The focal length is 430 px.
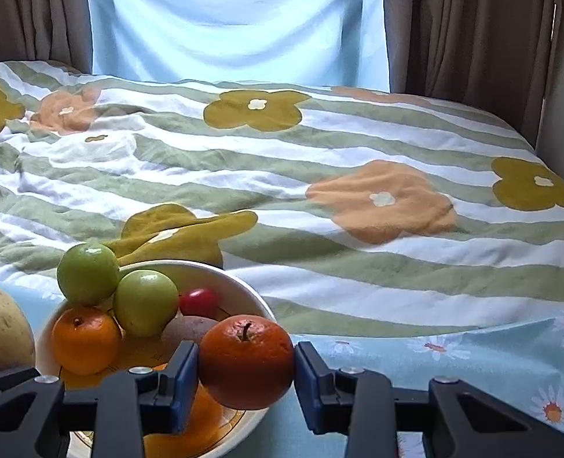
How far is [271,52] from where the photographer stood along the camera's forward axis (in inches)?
58.84

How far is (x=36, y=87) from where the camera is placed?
50.31 inches

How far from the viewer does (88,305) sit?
0.32 metres

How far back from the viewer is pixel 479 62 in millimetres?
1242

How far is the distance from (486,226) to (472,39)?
798 mm

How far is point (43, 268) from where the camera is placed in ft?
2.23

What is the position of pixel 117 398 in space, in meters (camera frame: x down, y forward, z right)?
(0.036, 0.081, -0.034)

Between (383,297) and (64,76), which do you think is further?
(64,76)

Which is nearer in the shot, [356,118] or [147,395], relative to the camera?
[147,395]

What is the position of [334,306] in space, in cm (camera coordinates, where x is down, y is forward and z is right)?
(11.3, 63.0, 7.8)

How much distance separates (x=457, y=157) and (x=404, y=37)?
55.9cm

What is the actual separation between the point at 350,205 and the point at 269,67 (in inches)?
36.02

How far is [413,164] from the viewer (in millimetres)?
937

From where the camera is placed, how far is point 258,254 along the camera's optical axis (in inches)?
27.40

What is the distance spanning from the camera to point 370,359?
34.4cm

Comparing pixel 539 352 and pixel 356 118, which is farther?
pixel 356 118

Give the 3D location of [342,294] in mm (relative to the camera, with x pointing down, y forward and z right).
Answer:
(98, 646, 92)

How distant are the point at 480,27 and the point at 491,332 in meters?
1.18

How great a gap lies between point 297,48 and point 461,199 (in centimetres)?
92.8

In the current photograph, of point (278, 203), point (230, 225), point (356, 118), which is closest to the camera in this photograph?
point (230, 225)

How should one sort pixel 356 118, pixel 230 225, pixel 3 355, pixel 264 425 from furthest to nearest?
pixel 356 118, pixel 230 225, pixel 264 425, pixel 3 355

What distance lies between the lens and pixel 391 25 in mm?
1286

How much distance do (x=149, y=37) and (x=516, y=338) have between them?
5.246ft
